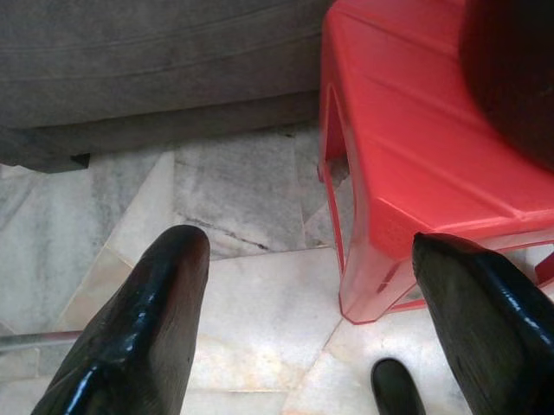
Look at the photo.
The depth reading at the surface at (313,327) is 649 mm.
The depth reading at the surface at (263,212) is 749 mm.
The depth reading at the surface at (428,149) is 243 mm.
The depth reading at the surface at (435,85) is 261 mm.
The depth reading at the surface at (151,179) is 836 mm.
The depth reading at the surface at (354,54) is 288 mm.
